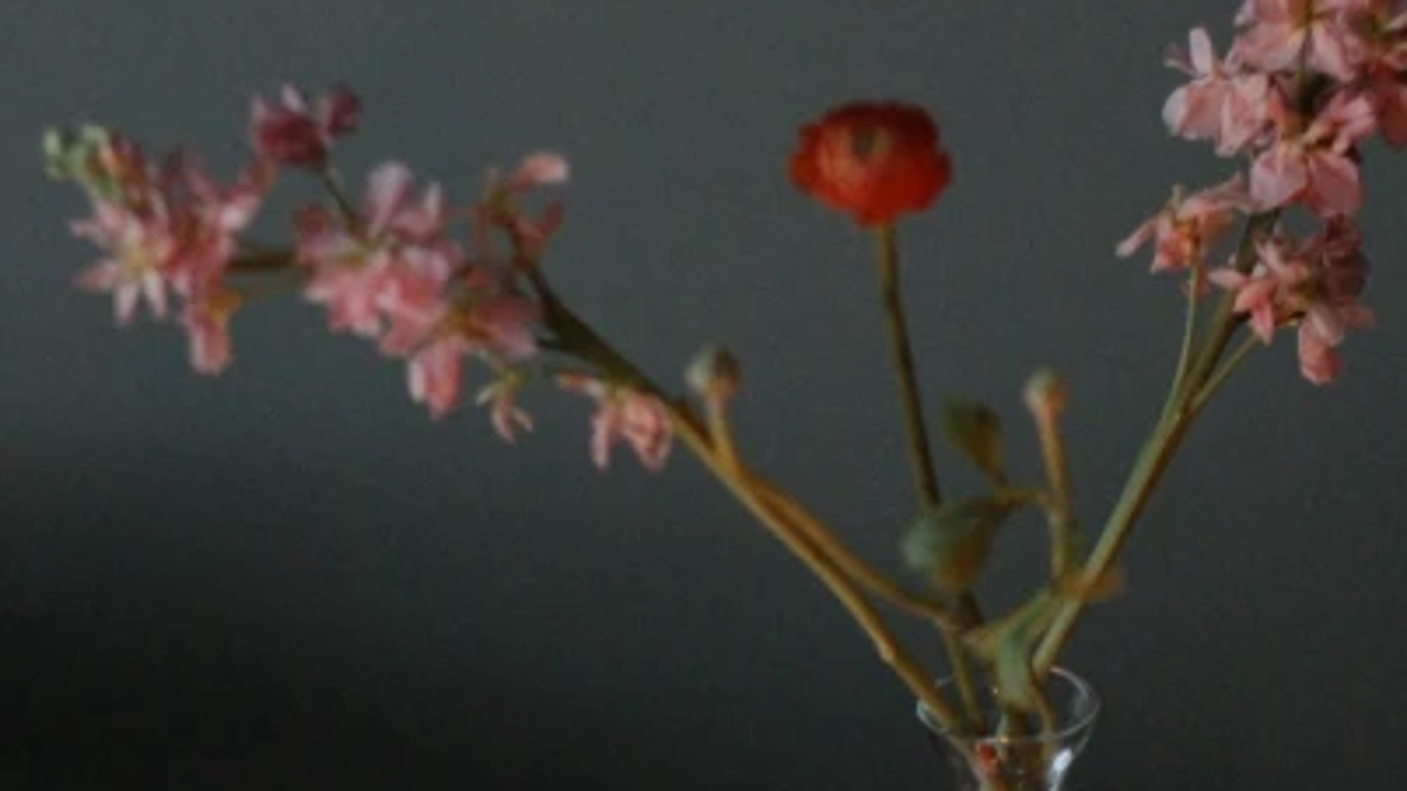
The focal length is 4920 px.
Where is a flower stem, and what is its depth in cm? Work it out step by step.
Pixel: (922, 456)
Edges: (876, 225), (974, 726)
Size in pixels = √((974 - 876)² + (726 - 225)²) = 510 px
Actual size ≈ 12.4 cm
Depth = focal length × actual size / size in pixels = 4920 × 12.4 / 510 = 119.6 cm
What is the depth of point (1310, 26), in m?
1.139
